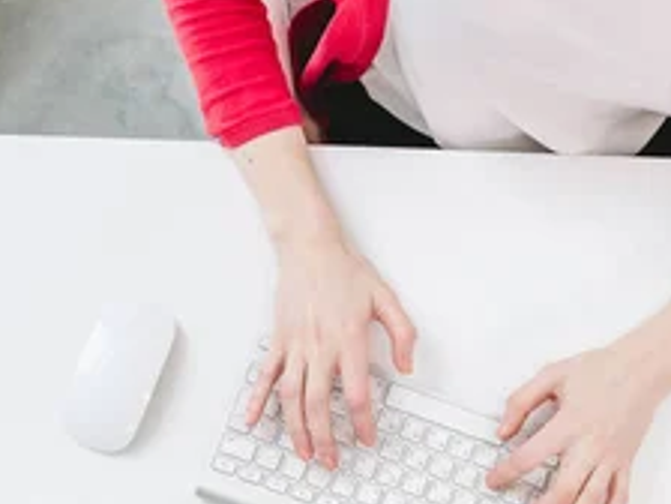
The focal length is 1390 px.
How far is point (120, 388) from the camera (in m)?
0.951
